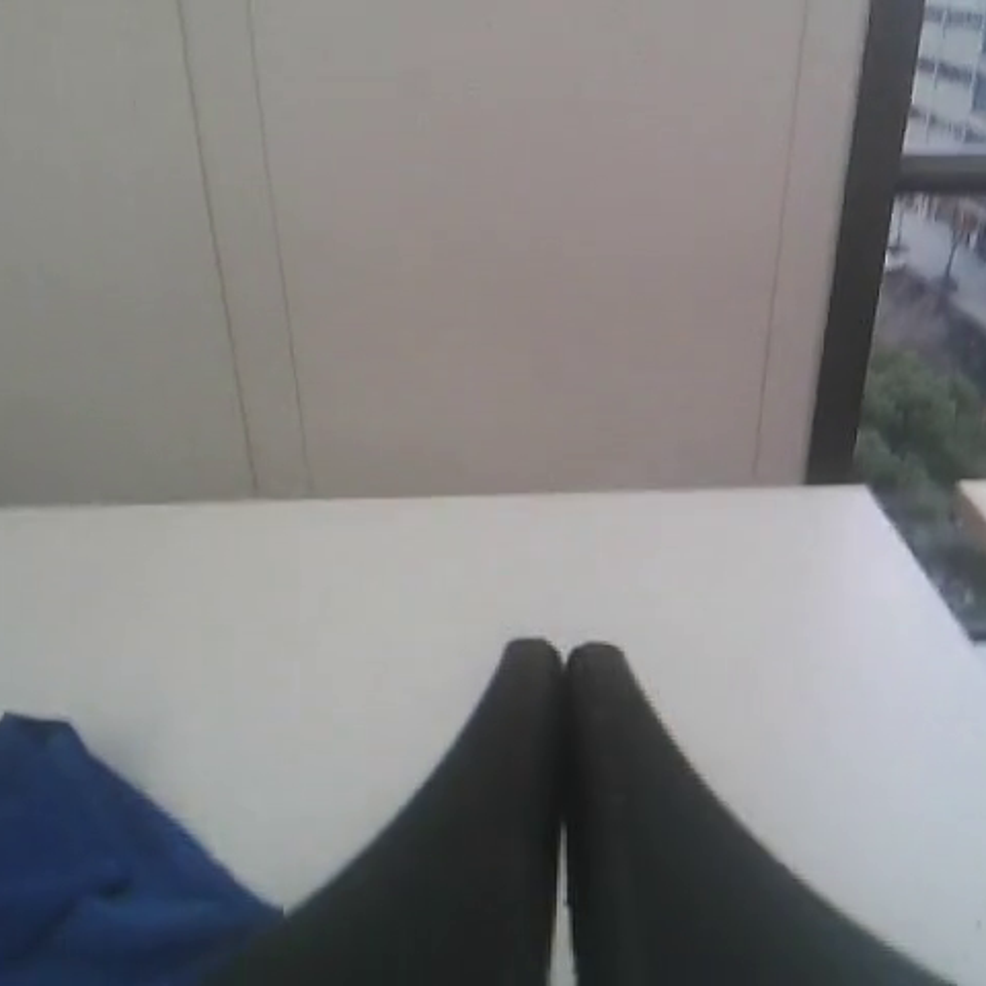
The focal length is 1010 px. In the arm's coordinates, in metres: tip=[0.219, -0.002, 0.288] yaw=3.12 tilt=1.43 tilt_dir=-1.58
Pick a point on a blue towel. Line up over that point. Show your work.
Blue towel: at (50, 878)
Spot straight below the gripper: below the image
Gap right in the image ≈ -0.226 m
Gap up in the image ≈ 0.211 m
Image right, in the arm's axes = (cos(yaw), sin(yaw)) = (cos(3.12), sin(3.12)) = (-1.000, 0.022)
Image up, in the arm's axes = (-sin(yaw), cos(yaw)) = (-0.022, -1.000)
Move = gap right × image right + gap up × image up = -0.226 × (-1.000, 0.022) + 0.211 × (-0.022, -1.000) = (0.221, -0.216) m
Target = tip + move = (0.219, -0.002) + (0.221, -0.216) = (0.440, -0.218) m
Length of the move = √(0.221² + (-0.216)²) = 0.309 m
Lined up before moving (within 0.02 m)? 0.309 ≥ 0.02, so no
